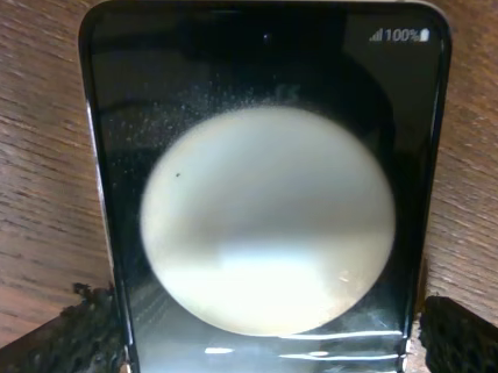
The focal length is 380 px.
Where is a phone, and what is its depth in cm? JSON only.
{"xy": [298, 80], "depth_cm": 7.6}
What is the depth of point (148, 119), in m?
0.077
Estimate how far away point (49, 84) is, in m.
0.081
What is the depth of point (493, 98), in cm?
8.6
